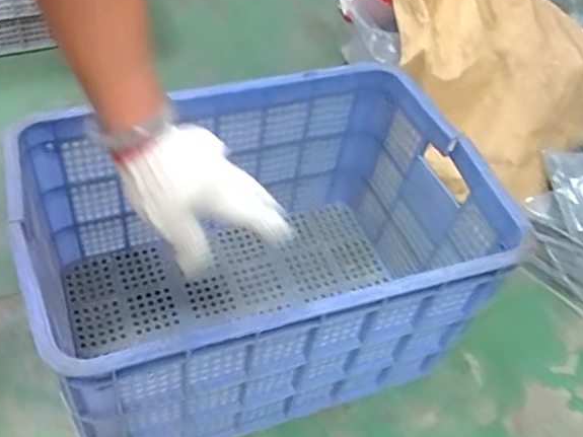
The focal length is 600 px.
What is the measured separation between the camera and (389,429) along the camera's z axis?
0.803m

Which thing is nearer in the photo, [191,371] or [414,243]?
[191,371]

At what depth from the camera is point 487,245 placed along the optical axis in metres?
0.732

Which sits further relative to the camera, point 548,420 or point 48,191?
point 548,420

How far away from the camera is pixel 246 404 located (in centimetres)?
69.6

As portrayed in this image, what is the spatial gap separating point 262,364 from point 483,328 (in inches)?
16.08

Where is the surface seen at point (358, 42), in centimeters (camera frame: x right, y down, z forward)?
(12.0, -32.5, 113.6)

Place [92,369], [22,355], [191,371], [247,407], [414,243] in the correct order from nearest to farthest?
[92,369]
[191,371]
[247,407]
[22,355]
[414,243]

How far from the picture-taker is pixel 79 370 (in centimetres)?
49.9

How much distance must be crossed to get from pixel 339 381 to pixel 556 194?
0.530 metres

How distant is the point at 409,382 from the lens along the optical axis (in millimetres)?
848

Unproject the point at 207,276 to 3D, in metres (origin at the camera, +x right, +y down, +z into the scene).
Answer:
(-0.128, 0.088, 0.891)

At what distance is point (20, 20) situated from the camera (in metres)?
1.142

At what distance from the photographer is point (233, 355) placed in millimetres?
604

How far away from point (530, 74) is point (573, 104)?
9.4 cm

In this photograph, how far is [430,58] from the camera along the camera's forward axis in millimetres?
1043

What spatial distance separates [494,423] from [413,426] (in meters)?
0.110

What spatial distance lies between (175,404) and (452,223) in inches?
16.29

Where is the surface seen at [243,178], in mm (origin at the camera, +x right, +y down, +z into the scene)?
(-40, -32, 493)

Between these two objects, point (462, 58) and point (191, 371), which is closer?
point (191, 371)

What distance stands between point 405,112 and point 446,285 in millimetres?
275

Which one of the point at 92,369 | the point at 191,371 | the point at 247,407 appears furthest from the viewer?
the point at 247,407

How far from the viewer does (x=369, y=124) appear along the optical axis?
88.5 cm
